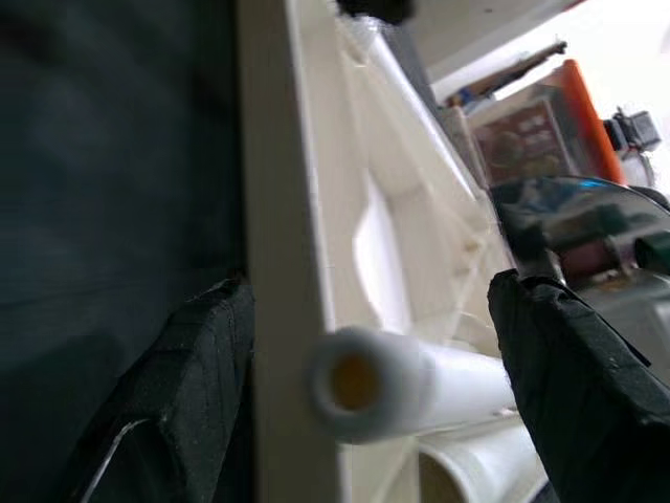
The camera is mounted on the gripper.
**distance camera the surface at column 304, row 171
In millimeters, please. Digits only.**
160

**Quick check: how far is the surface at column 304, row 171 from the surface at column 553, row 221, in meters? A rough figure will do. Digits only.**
0.99

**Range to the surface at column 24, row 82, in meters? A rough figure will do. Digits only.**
0.10

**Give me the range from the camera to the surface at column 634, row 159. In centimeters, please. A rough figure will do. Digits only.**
106

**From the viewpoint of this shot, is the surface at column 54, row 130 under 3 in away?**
No

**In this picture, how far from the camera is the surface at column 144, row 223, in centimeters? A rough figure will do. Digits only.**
12

